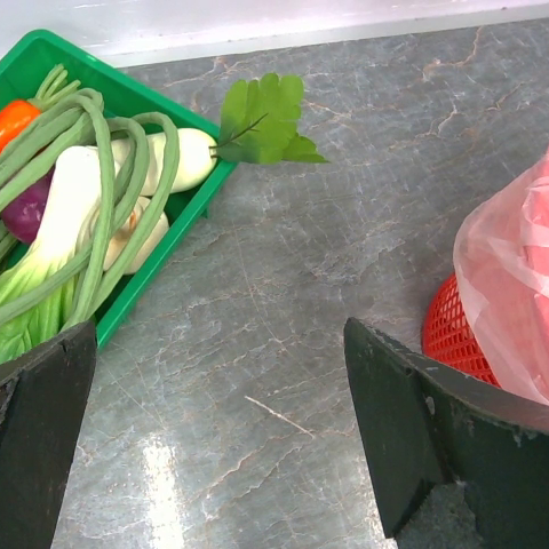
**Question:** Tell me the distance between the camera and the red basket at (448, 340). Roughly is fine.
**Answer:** The red basket at (448, 340) sits about 341 millimeters away.

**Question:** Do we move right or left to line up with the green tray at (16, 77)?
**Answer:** It's left for the green tray.

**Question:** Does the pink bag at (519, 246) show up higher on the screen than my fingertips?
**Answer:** Yes.

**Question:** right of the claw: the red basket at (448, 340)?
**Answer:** Yes.

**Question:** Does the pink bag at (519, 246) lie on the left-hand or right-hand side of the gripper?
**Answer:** The pink bag? right.

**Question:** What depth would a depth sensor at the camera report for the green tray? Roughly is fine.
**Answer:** It's roughly 432 millimeters from the lens.

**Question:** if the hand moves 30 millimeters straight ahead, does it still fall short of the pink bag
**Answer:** Yes.

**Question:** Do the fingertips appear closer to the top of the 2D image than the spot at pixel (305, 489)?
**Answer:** Yes.

